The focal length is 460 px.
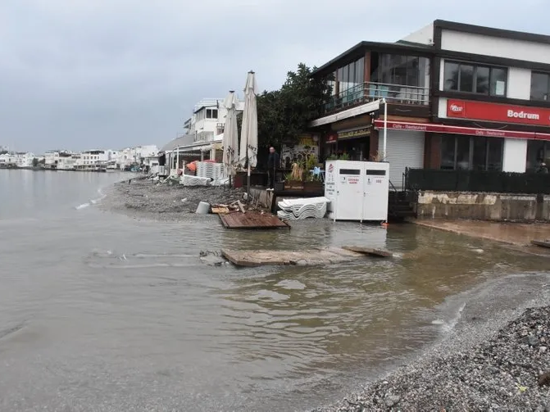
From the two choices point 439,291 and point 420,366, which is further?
point 439,291

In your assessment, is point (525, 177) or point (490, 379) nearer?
point (490, 379)

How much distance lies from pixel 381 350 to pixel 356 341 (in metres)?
0.31

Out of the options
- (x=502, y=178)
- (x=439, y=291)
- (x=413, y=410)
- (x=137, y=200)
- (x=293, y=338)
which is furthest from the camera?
(x=137, y=200)

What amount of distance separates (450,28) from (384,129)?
291 inches

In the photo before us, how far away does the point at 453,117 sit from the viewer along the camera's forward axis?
2191 cm

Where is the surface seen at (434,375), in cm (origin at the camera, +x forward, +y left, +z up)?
(412, -140, -150)

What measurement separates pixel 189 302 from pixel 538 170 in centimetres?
2304

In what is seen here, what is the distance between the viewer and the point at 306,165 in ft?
61.0

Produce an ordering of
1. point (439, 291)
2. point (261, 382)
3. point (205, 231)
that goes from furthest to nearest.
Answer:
1. point (205, 231)
2. point (439, 291)
3. point (261, 382)

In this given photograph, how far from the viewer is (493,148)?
23311 millimetres

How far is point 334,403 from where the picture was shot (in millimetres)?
3789

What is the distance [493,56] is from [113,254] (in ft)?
68.8

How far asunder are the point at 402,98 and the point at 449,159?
152 inches

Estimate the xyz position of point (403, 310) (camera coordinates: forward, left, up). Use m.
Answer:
(6.36, -1.75, -1.42)

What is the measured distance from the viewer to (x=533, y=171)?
947 inches

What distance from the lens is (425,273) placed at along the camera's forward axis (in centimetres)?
868

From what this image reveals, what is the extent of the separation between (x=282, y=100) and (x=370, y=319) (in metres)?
20.5

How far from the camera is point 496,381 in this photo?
397 centimetres

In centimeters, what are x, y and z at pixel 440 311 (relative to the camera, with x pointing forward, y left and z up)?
(638, -226, -144)

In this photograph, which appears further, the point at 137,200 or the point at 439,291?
the point at 137,200

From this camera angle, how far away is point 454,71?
73.1 feet

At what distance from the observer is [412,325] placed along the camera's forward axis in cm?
578
